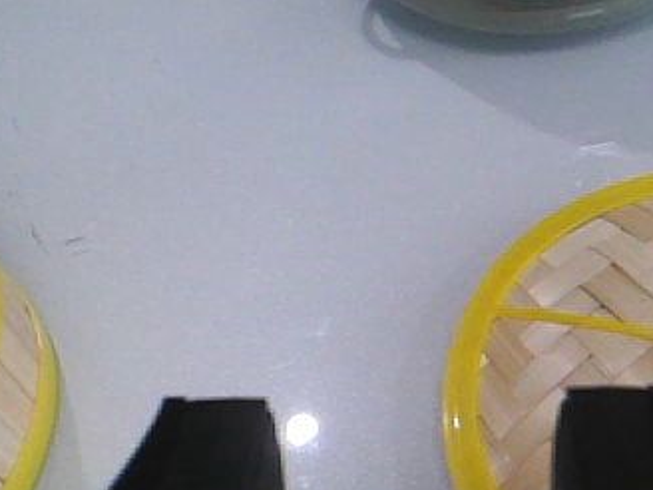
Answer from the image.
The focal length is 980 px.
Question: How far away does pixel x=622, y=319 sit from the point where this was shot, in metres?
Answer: approx. 0.362 m

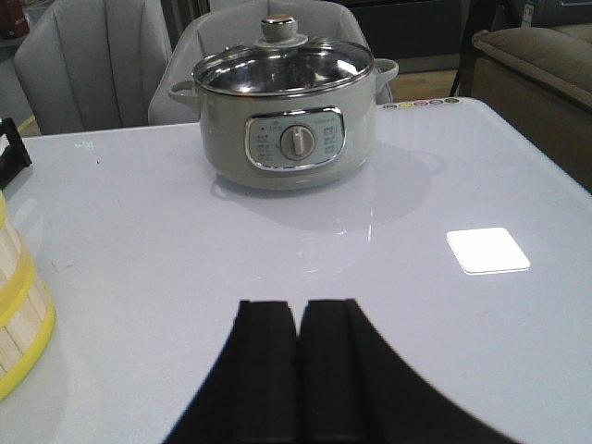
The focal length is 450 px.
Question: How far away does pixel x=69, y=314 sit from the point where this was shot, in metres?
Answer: approx. 0.444 m

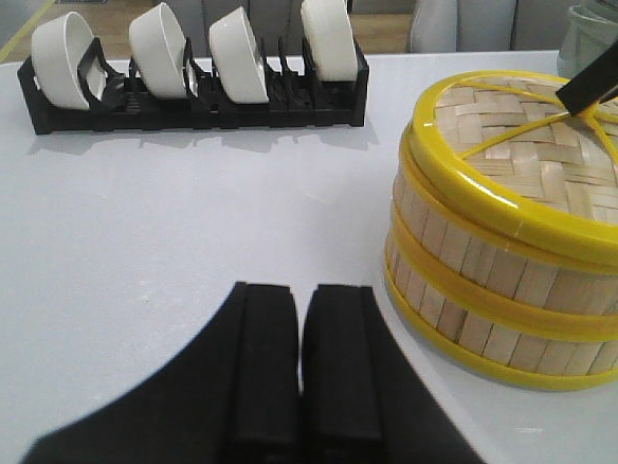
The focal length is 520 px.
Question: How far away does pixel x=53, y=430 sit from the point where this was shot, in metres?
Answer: approx. 0.330 m

